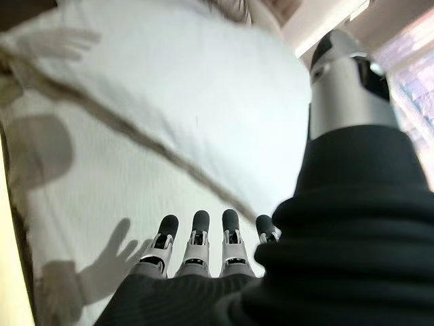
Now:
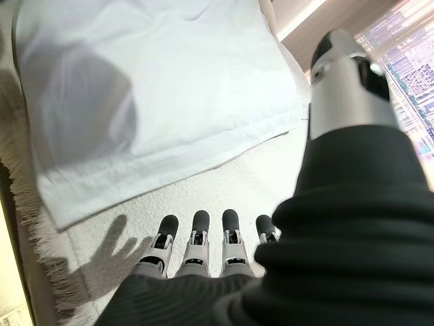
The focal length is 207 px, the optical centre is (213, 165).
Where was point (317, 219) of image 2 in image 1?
on the gripper
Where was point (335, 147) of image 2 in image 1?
on the gripper
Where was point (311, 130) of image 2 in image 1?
on the gripper
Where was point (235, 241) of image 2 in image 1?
on the gripper
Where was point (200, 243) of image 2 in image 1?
on the gripper
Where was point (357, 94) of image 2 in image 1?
on the gripper
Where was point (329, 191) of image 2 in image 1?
on the gripper
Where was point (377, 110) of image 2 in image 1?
on the gripper
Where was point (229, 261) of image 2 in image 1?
on the gripper
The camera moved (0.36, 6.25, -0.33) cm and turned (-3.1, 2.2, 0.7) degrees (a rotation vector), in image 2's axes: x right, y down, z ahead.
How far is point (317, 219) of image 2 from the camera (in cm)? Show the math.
In image 1: it moves with the camera, so can't triangulate
Depth by eye ≈ 5.2 cm
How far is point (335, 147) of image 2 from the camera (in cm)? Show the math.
In image 1: it moves with the camera, so can't triangulate
Depth by eye ≈ 5.6 cm
